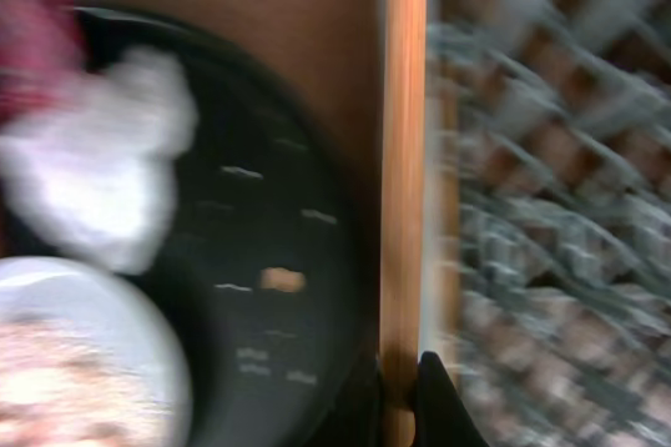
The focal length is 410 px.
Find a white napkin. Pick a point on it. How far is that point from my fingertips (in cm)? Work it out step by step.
Where the fingertips would meet: at (388, 372), depth ≈ 9.5 cm
White napkin: at (86, 155), depth ≈ 26.3 cm
Forward = object depth − fingertip depth = 26.3 − 9.5 = 16.8 cm
Right of the fingertips ≈ -19.8 cm
Down from the fingertips ≈ -7.9 cm
Straight-line distance = √(forward² + right² + down²) = √(16.8² + (-19.8)² + (-7.9)²) = 27.1 cm
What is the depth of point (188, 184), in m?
0.28
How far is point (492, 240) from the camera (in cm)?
26.3
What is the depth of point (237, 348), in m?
0.28
